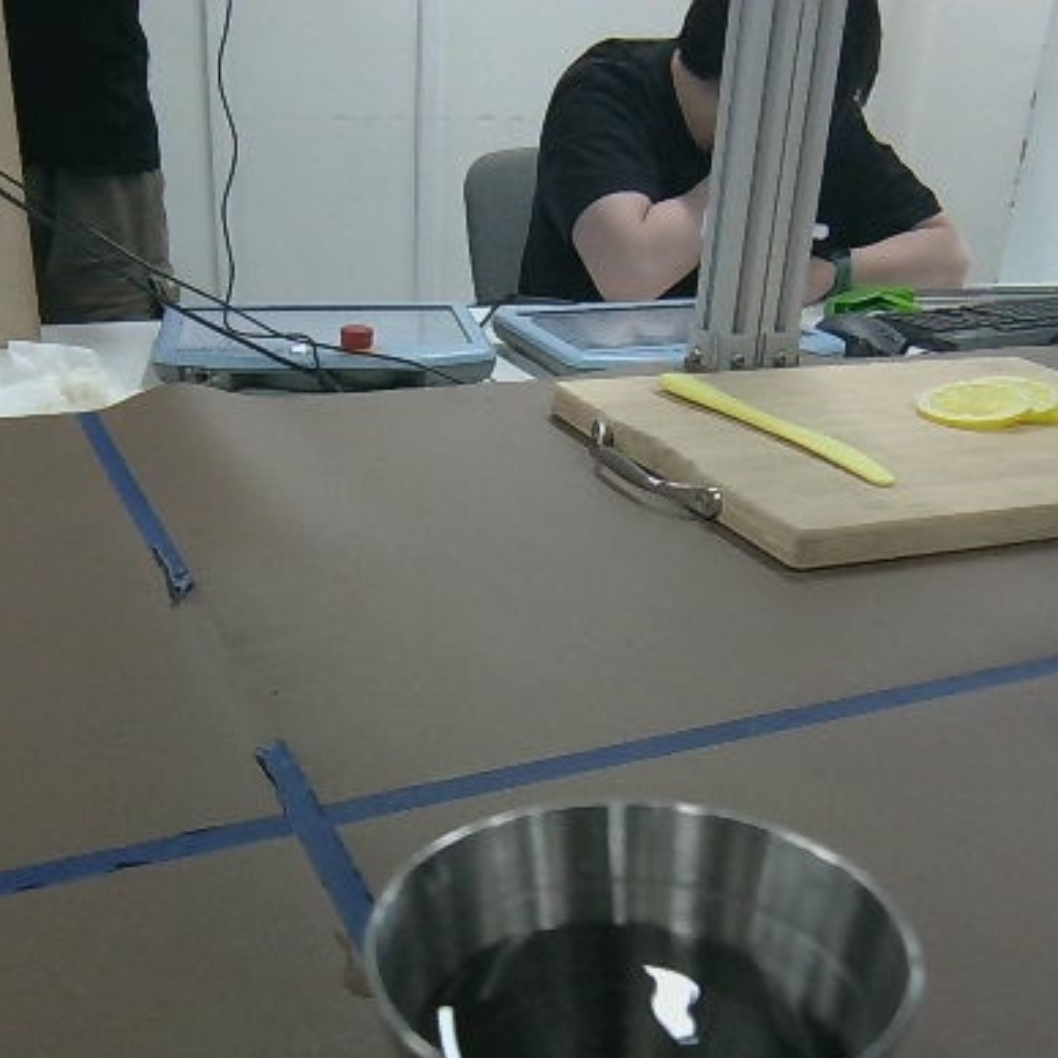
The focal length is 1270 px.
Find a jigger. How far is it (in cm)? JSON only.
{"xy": [647, 1007], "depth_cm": 20.1}
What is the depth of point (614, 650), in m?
0.440
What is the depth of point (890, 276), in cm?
161.2
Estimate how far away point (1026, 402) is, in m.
0.661
